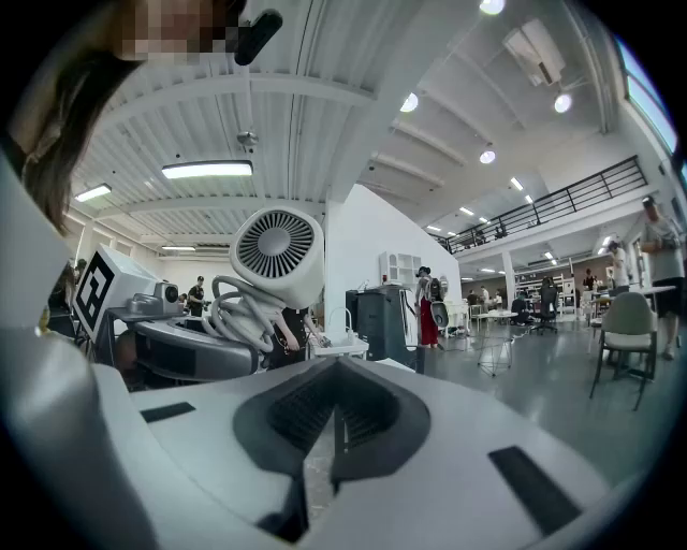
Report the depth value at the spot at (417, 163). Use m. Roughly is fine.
5.1 m

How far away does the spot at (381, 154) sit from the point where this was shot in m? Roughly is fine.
4.9 m

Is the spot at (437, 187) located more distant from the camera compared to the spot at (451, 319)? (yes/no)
yes

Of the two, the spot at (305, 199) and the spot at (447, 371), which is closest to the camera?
the spot at (447, 371)

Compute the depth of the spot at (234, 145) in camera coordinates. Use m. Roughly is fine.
1.3 m

